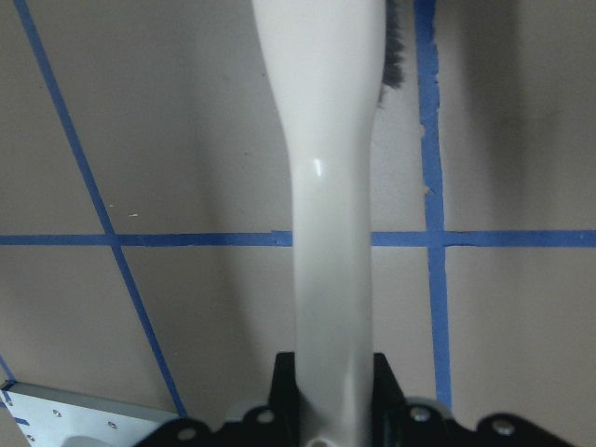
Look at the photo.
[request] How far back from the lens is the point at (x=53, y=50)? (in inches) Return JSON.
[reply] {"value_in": 10.7}
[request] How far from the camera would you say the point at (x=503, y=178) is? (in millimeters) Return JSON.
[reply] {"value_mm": 219}
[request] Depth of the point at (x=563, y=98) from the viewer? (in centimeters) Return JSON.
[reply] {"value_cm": 19.5}
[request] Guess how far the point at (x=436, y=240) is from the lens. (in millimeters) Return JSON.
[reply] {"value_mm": 246}
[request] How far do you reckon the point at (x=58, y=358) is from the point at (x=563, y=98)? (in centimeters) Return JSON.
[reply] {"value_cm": 47.6}
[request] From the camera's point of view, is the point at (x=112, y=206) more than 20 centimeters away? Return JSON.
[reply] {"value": true}
